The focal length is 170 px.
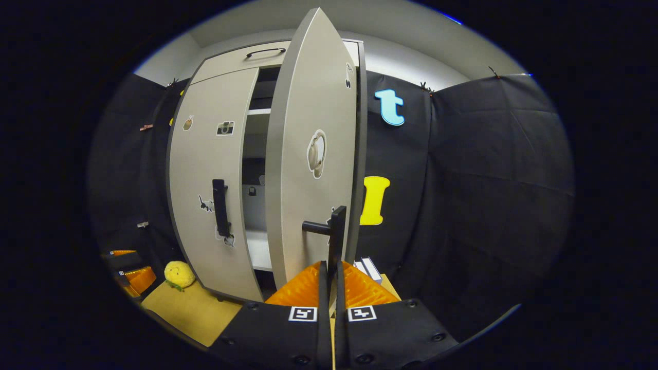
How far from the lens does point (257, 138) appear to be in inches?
21.06

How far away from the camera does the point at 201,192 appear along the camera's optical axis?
0.246m

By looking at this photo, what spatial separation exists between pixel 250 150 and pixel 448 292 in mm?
1189

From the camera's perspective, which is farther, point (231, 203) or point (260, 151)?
point (260, 151)

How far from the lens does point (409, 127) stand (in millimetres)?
735

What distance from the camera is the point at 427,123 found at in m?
0.748

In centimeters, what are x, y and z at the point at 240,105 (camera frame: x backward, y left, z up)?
(-22.0, 15.4, 16.4)

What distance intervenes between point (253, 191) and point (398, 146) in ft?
2.266

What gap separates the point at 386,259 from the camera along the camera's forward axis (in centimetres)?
84.1

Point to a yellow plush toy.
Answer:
[178,274]

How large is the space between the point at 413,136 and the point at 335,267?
84.9 centimetres

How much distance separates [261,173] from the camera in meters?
0.564

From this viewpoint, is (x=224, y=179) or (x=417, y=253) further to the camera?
(x=417, y=253)

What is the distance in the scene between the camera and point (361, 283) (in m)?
0.094

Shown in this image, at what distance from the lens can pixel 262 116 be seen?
35.8cm

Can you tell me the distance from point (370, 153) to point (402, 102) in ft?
1.263

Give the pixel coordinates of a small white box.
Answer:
(370,269)

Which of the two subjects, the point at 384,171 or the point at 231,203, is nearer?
the point at 231,203

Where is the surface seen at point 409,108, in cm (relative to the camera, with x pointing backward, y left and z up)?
(-71.8, -43.2, 49.6)
